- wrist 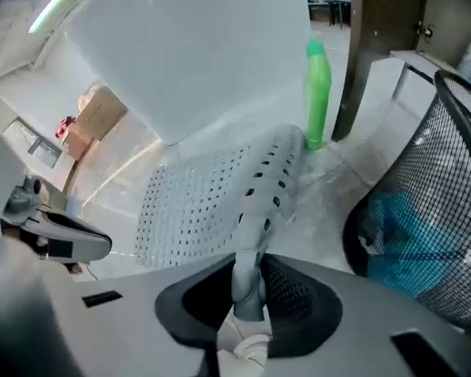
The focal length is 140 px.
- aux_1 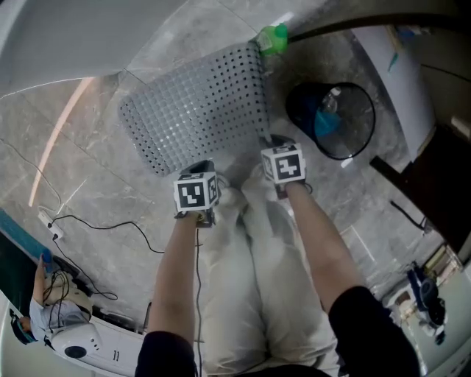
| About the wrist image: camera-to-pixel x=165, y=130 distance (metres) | 0.484 |
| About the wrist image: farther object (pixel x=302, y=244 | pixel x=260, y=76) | pixel x=260, y=76 |
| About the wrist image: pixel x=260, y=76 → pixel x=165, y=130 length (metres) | 0.411 |
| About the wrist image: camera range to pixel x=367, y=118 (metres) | 0.286 |
